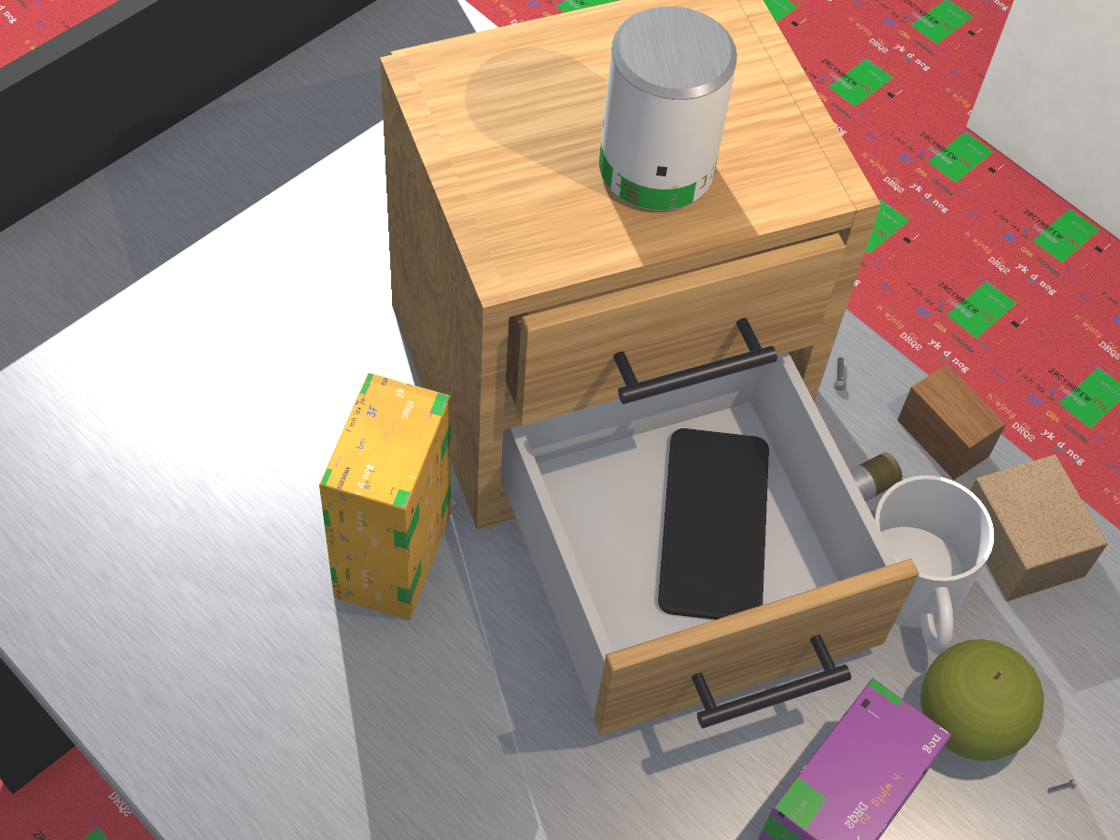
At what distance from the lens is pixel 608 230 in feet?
3.50

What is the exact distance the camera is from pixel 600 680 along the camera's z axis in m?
1.13

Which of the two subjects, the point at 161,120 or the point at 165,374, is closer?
the point at 165,374

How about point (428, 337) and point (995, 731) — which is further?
point (428, 337)

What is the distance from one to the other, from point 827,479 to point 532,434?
8.40 inches

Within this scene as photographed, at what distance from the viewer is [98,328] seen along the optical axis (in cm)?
134.5

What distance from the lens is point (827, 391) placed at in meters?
1.35

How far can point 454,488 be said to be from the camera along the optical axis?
4.221 ft

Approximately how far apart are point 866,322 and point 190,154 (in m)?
1.32

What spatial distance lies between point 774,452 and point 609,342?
0.25 m

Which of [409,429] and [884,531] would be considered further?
[884,531]

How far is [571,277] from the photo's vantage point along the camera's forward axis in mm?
1046

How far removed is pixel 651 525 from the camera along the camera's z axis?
1.26 m

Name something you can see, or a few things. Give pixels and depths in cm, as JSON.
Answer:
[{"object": "mug", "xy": [936, 548], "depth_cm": 127.7}, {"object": "block", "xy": [950, 422], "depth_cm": 128.4}]

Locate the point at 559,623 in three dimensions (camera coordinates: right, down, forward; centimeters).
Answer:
(0.0, 14.3, 120.7)

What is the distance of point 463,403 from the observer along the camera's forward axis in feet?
3.88

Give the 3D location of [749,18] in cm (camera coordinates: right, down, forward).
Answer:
(12.9, -27.5, 117.1)

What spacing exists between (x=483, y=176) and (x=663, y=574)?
1.063 ft
